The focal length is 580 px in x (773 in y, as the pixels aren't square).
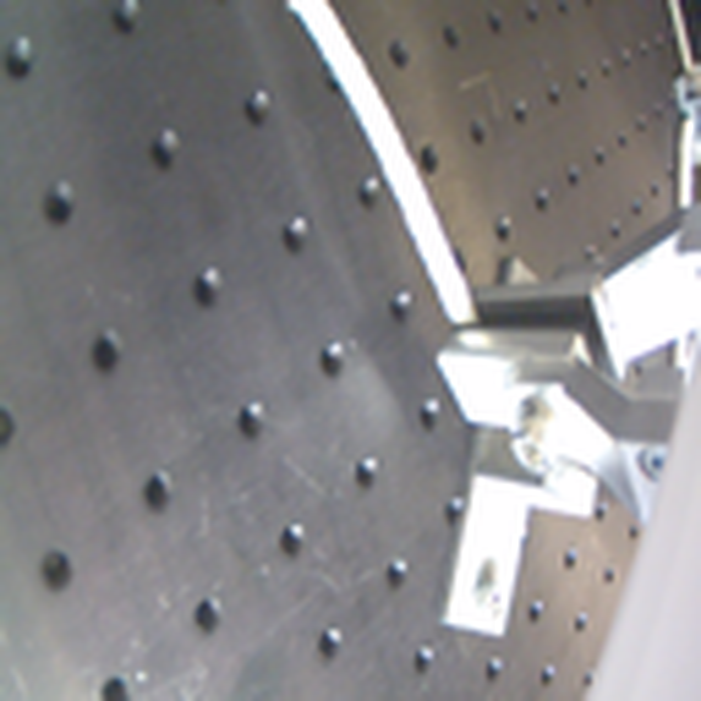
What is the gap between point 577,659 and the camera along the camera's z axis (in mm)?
213

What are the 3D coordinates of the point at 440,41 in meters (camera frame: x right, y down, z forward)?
(0.029, -0.073, 0.169)

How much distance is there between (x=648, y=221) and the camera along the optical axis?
252mm

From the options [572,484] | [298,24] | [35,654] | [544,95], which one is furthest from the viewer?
[544,95]

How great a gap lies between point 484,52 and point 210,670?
0.531 feet

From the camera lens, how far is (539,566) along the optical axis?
0.643 ft

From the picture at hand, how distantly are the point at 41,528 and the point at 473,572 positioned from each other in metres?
0.123

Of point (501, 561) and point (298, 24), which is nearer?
point (298, 24)

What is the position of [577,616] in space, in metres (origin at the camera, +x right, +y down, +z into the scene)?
(0.093, 0.079, 0.214)

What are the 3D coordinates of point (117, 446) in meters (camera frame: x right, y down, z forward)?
(-0.047, 0.014, 0.113)

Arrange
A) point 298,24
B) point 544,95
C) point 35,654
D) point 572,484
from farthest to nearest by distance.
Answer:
point 544,95, point 572,484, point 298,24, point 35,654

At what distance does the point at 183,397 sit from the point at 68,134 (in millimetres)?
48

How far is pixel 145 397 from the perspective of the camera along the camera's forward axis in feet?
0.384

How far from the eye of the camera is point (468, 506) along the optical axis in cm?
17.1

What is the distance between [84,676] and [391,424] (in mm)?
90

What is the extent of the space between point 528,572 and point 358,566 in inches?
2.98

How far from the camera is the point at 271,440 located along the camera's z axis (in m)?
0.134

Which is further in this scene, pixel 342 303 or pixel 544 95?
pixel 544 95

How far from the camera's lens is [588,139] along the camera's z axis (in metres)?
0.219

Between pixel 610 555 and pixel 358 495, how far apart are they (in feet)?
0.459

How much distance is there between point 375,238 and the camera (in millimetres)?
153

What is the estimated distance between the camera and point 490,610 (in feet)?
0.578
